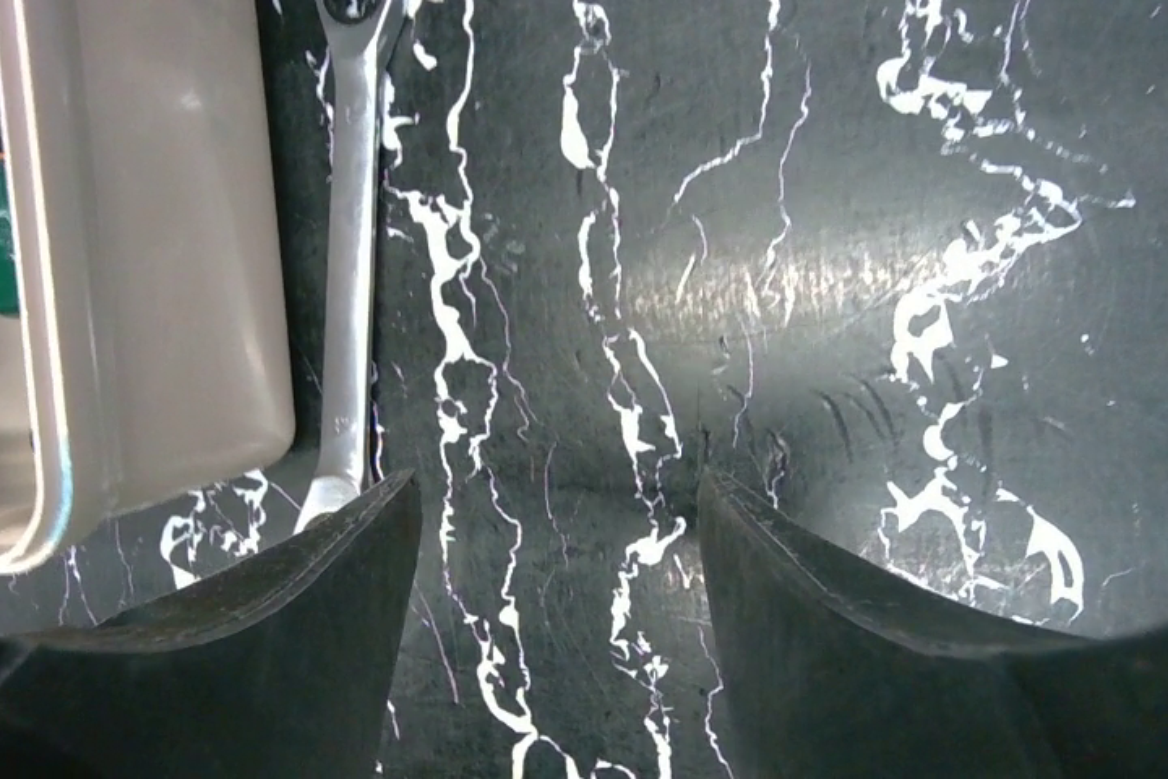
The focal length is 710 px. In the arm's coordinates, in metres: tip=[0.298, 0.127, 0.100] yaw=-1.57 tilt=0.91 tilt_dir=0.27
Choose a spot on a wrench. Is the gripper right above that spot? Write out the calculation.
Wrench: at (343, 474)
Going straight down, the gripper lands at: (640, 452)
Error right in the picture ≈ -0.106 m
Error up in the picture ≈ -0.010 m
Picture right, in the arm's axes = (cos(yaw), sin(yaw)) = (cos(-1.57), sin(-1.57)) = (0.001, -1.000)
Picture up, in the arm's axes = (-sin(yaw), cos(yaw)) = (1.000, 0.001)
Move = error right · picture right + error up · picture up = -0.106 · (0.001, -1.000) + (-0.010) · (1.000, 0.001) = (-0.010, 0.106) m
New position = tip + move = (0.298, 0.127) + (-0.010, 0.106) = (0.288, 0.233) m
Length of the move = √((-0.010)² + 0.106²) = 0.106 m
Lined up (within 0.02 m)? 0.106 ≥ 0.02, so no
